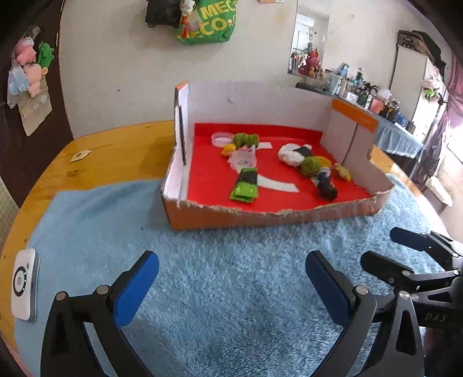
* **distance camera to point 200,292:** 128 millimetres
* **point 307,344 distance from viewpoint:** 98 millimetres
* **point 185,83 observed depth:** 213 millimetres
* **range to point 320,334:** 103 millimetres
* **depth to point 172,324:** 106 millimetres
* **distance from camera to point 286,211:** 134 millimetres
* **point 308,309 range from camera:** 120 millimetres
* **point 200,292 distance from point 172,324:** 36 millimetres
